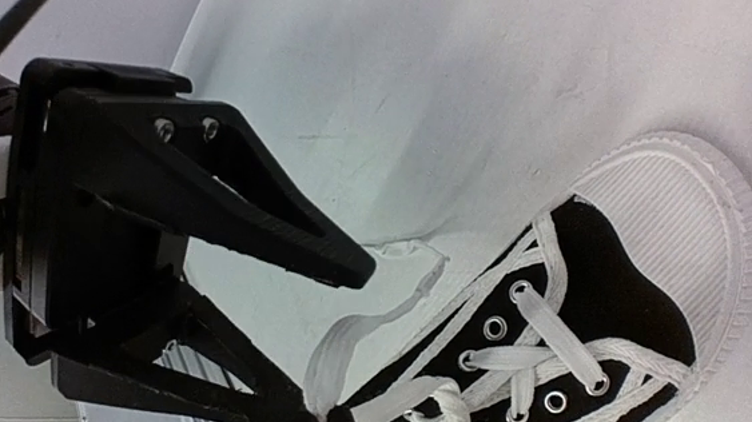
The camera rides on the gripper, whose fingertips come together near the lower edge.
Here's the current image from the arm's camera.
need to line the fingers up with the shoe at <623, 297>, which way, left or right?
right
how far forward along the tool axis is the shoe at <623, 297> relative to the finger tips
roughly 0.037 m
